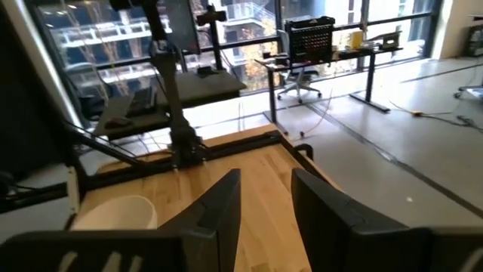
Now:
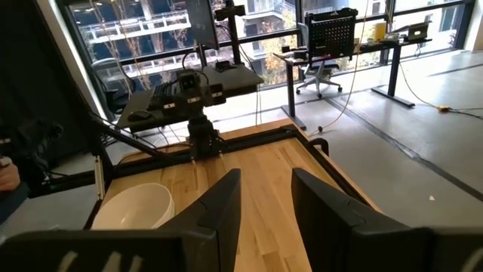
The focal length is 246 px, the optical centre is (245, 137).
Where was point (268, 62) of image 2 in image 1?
[248, 68]
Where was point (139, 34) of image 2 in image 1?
[116, 39]
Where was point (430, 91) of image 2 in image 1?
[403, 97]
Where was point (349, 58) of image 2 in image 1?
[328, 65]
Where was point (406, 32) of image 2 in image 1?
[380, 41]
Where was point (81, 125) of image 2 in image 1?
[52, 134]
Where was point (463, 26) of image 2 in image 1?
[430, 36]
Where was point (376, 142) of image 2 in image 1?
[356, 146]
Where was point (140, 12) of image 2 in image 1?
[117, 16]
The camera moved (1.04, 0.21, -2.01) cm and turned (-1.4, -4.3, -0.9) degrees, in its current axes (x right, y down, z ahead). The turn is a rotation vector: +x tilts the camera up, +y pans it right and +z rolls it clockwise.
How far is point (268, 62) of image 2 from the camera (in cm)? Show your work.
Match in image 1: (248, 68)
Lens distortion: small
Without the rotation = (248, 68) rotated by (1.4, 4.3, 0.9) degrees = (268, 61)
Disparity in y = 61 - 62 = -1 px, too small to triangulate
Estimated depth ≈ 408.9 cm
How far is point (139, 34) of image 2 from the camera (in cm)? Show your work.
Match in image 1: (116, 39)
Lens distortion: small
Without the rotation = (116, 39) rotated by (1.4, 4.3, 0.9) degrees = (139, 34)
Disparity in x = 139 - 139 = 0 px, too small to triangulate
Estimated depth ≈ 356.4 cm
